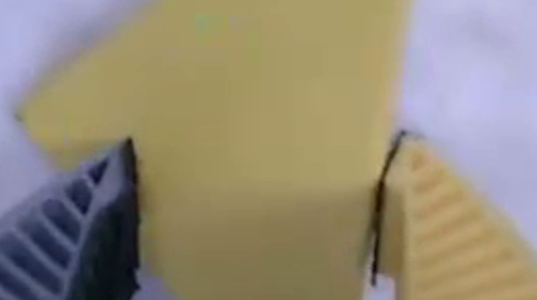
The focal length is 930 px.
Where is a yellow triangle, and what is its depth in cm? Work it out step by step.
Pixel: (252, 77)
Edges: (64, 69), (392, 127)
Apparent size = √((392 − 64)² + (127 − 69)²) = 333 px
True size ≈ 4.3 cm
Distance = focal length × true size / apparent size = 930 × 4.3 / 333 = 12.0 cm
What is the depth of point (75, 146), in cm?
12.5
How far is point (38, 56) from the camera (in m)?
0.123
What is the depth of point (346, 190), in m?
0.116
